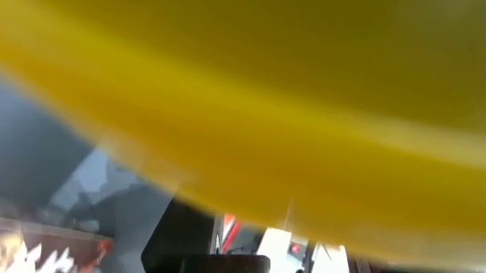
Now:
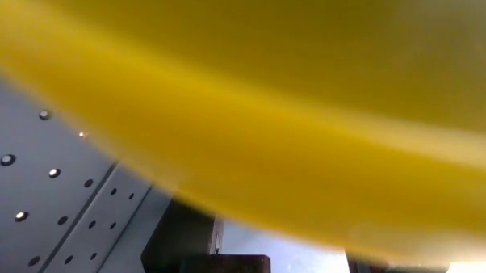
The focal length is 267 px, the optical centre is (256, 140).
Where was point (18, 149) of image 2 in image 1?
out of view
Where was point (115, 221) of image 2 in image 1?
out of view
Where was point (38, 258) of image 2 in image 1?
out of view
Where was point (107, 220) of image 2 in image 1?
out of view
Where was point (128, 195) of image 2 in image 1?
out of view
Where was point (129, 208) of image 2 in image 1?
out of view
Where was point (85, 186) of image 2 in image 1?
out of view
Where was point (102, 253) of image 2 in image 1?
out of view
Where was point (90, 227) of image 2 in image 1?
out of view
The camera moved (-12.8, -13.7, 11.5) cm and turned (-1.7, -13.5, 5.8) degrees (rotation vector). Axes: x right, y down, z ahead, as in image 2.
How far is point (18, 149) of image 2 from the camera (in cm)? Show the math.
Match in image 1: out of view, so can't triangulate
Estimated depth ≈ 12.7 cm
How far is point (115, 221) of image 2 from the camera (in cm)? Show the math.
Match in image 1: out of view, so can't triangulate
Estimated depth ≈ 20.9 cm
